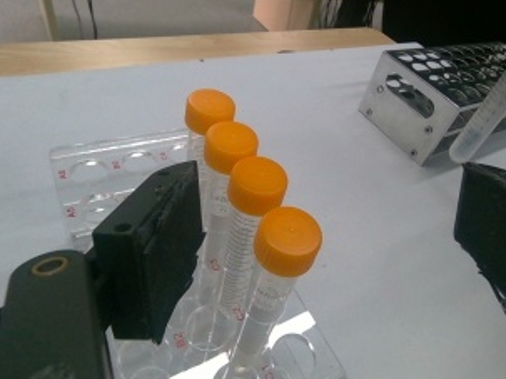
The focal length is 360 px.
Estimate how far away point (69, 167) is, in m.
0.174
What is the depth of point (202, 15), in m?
2.137
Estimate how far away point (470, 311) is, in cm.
25.5
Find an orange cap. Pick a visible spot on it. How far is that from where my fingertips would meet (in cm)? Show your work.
Where the fingertips would meet: at (324, 185), depth ≈ 11.2 cm
Orange cap: at (288, 236), depth ≈ 11.3 cm
Forward = object depth − fingertip depth = 11.3 − 11.2 = 0.1 cm
Right of the fingertips ≈ -1.1 cm
Down from the fingertips ≈ 1.6 cm
Total distance = √(forward² + right² + down²) = √(0.1² + (-1.1)² + 1.6²) = 1.9 cm
